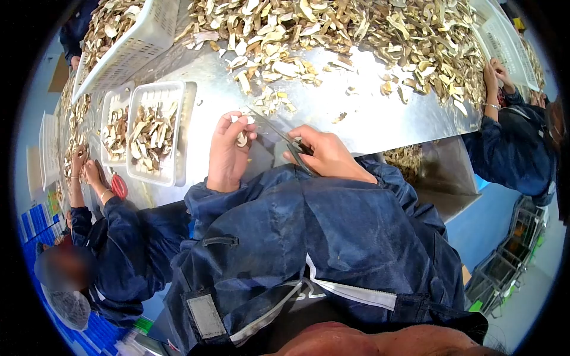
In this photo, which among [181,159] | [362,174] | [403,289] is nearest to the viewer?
[403,289]

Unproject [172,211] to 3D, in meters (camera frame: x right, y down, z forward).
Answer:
(-0.511, 0.134, 0.623)

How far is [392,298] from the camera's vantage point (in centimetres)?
11.6

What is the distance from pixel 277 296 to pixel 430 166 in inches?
42.69

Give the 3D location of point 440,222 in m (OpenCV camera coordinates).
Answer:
(0.289, 0.087, 0.270)

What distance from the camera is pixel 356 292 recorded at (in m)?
0.133

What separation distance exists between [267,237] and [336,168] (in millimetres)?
159

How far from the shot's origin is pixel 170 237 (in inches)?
22.23

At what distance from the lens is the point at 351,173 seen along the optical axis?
0.950 feet

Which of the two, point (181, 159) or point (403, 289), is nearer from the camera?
point (403, 289)

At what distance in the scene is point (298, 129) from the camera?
30.6cm

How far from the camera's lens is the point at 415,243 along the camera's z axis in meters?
0.161

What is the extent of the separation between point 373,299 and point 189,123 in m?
0.468

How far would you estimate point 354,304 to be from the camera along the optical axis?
0.129 meters

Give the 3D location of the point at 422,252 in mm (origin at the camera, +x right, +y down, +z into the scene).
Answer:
(140, 81, 153)

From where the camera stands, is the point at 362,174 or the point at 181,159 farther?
the point at 181,159

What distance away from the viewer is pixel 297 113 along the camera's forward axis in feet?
1.205

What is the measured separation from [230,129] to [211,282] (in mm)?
240

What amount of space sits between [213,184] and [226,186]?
0.074 ft

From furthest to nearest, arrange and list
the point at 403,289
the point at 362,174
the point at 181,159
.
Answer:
the point at 181,159 → the point at 362,174 → the point at 403,289

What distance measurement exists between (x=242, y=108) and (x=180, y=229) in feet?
1.769

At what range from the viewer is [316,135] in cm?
28.8
